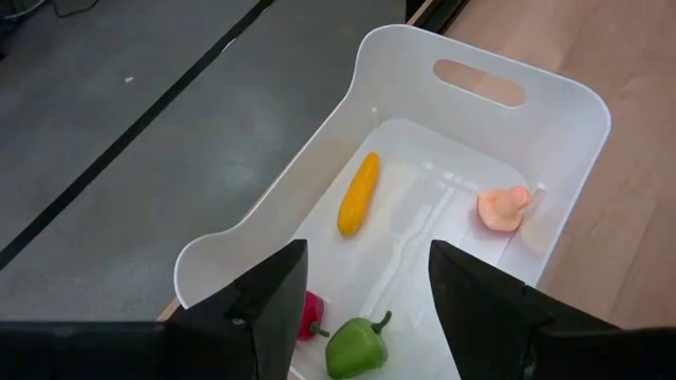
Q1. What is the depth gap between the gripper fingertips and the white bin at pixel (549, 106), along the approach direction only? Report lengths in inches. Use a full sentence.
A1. Measured along the approach axis, the fingertips are short of the white bin at pixel (549, 106) by 3.8 inches.

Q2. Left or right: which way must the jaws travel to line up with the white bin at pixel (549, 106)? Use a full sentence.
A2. To line up with the white bin at pixel (549, 106), the gripper must shift right.

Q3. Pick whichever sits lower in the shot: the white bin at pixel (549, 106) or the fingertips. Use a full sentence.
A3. The fingertips are lower in the shot.

